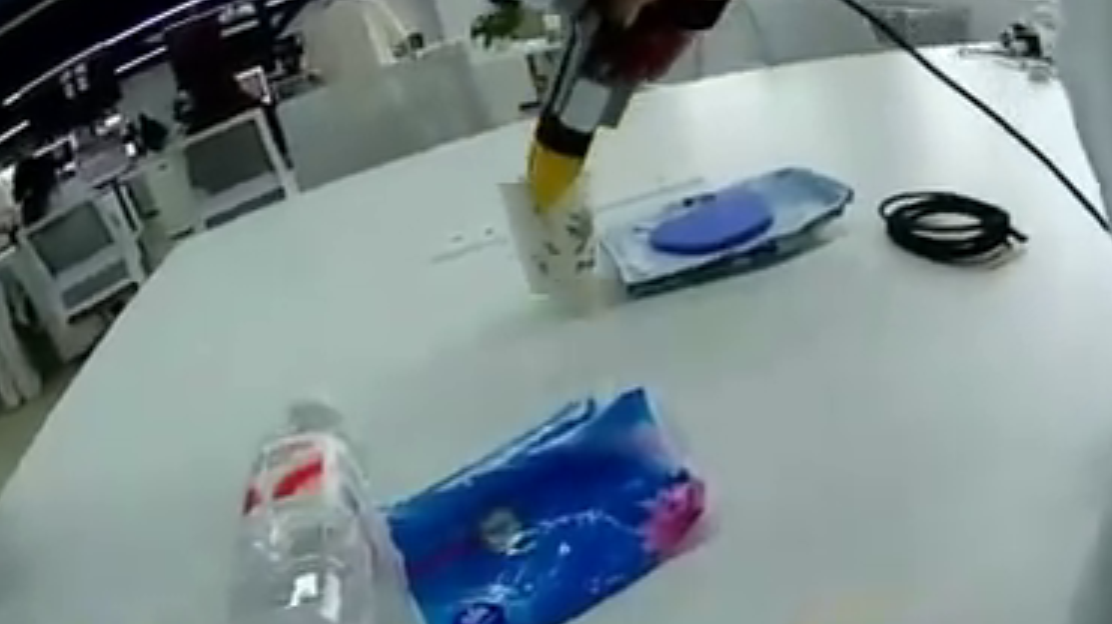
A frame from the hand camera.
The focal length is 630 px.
Could you tell me how long the blue pouch at (x=585, y=502) is in the real world in mm? No need to be exact. Format: JSON
=> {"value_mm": 127}
Find the distance between the blue pouch at (x=585, y=502) and the camera. Give it in mm. No need to be exact. Format: JSON
=> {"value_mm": 269}
